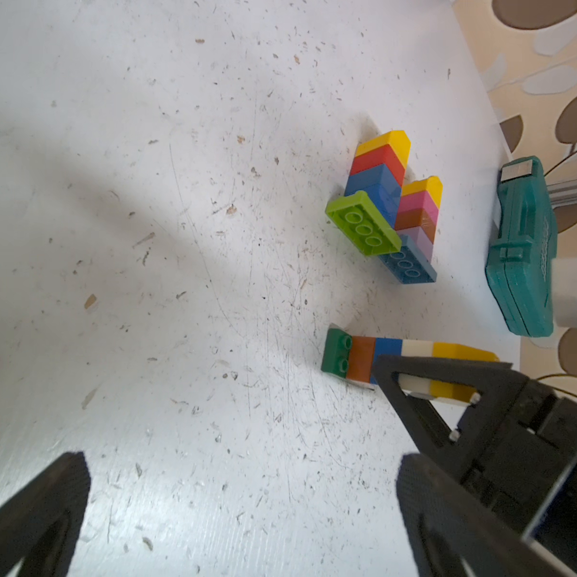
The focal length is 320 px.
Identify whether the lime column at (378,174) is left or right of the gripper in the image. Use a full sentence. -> The side of the gripper that the lime column at (378,174) is on is the right.
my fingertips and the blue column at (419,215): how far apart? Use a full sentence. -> The straight-line distance between the gripper tips and the blue column at (419,215) is 278 mm.
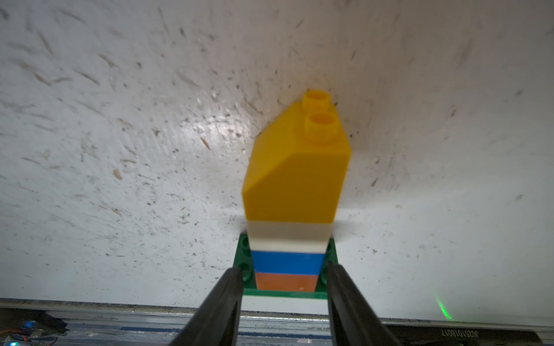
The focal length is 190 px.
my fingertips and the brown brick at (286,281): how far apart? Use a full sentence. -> The straight-line distance between the gripper tips and the brown brick at (286,281) is 13 mm.
